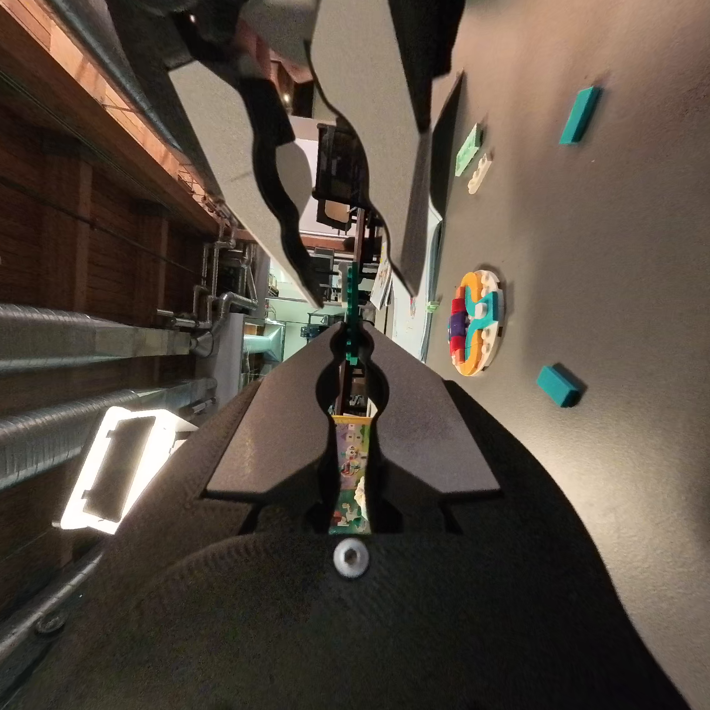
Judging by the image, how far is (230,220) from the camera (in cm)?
494.6

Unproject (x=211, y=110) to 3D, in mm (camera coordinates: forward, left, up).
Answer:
(104, 50, 85)

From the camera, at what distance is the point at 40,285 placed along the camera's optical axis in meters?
2.650

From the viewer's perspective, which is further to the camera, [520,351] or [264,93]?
[520,351]

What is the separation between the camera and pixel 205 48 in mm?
99

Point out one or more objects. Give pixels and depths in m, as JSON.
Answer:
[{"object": "table", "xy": [576, 230], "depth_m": 0.109}]

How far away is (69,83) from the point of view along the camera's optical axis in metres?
2.180

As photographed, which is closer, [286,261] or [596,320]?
[596,320]

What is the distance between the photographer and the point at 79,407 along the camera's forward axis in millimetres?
2408

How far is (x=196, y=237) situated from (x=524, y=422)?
589.8 cm

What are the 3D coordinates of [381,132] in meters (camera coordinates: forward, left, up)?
(0.095, -0.008, 0.071)

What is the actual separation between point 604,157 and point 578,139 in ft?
0.057

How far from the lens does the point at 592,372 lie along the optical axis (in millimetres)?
97

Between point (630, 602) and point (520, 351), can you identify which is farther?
point (520, 351)

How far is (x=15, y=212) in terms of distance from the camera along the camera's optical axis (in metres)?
2.421

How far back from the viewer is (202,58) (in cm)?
9.7

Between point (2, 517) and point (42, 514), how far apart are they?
264 mm

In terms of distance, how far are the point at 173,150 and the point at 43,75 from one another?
1.396m
